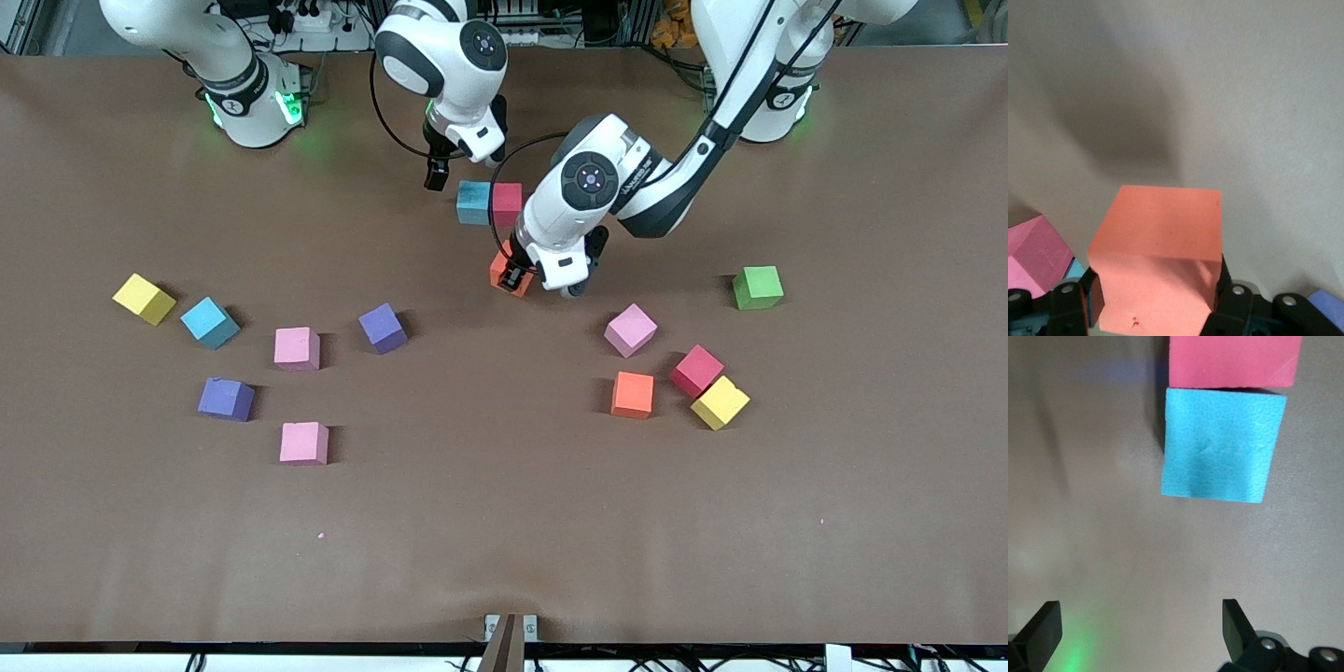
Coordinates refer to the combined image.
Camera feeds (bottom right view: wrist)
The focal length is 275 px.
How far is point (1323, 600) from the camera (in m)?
0.26
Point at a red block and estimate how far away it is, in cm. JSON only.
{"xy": [1234, 359], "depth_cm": 12.5}
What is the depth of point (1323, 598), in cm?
25.4
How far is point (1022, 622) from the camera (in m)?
0.33
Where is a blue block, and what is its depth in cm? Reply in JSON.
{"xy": [1224, 444], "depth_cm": 14.3}
